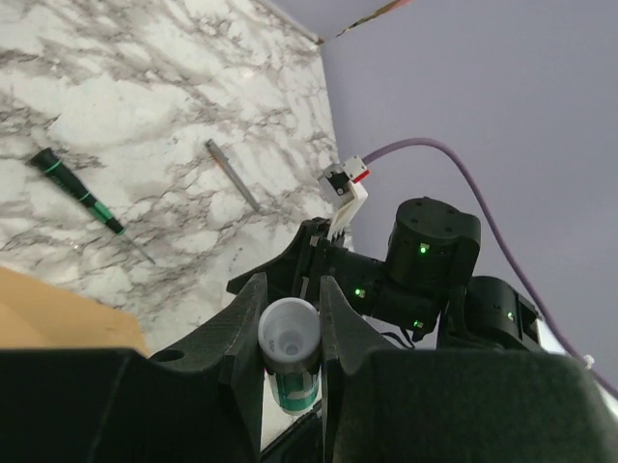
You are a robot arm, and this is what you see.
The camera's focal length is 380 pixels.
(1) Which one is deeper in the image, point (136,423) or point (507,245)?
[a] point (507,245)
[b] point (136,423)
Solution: a
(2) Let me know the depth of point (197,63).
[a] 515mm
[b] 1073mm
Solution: a
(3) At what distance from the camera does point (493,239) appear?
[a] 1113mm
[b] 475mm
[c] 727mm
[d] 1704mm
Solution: c
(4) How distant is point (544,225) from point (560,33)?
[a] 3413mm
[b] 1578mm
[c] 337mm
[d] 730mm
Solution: c
